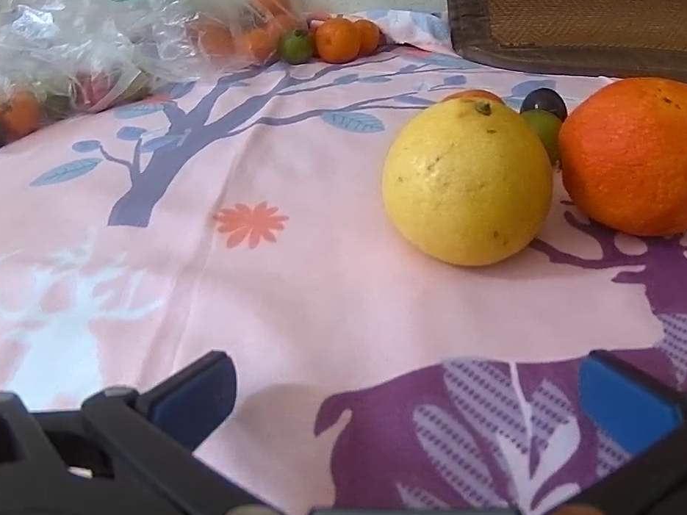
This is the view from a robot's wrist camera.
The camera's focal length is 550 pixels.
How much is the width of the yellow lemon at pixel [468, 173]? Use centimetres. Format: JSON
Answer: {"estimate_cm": 5.9}
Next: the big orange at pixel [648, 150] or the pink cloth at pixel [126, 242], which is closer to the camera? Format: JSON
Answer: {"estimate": "big orange"}
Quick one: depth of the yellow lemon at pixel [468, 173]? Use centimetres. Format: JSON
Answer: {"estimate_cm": 18.0}
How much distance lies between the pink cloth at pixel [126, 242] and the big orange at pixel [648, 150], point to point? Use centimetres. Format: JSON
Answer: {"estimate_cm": 21.6}
